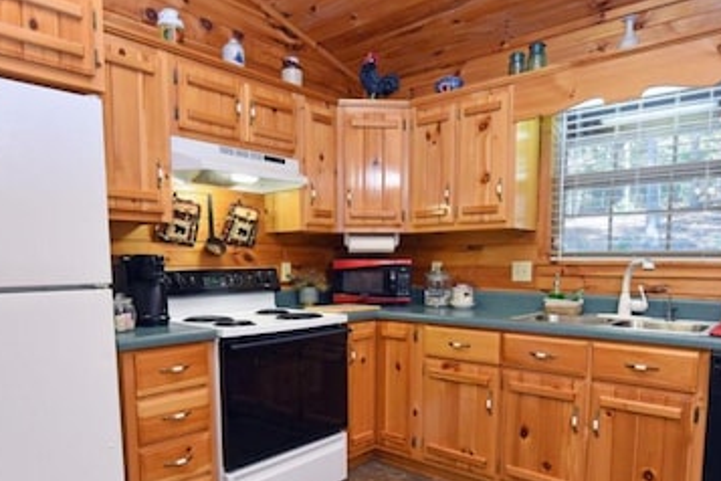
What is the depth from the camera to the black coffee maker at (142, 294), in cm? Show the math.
Edge pixels: (141, 254), (141, 326)
Real size parallel to the image plane ~ 33.0 cm
Apparent size = 326 - 254 = 72 px
Focal length ~ 510 px
Distance from the camera = focal length * real size / apparent size = 510 * 33.0 / 72 = 233.8 cm
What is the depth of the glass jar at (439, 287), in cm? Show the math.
Edge pixels: (441, 261), (435, 308)
Real size parallel to the image plane ~ 30.0 cm
Apparent size = sqrt((441 - 435)**2 + (308 - 261)**2) = 47 px
Distance from the camera = focal length * real size / apparent size = 510 * 30.0 / 47 = 325.5 cm
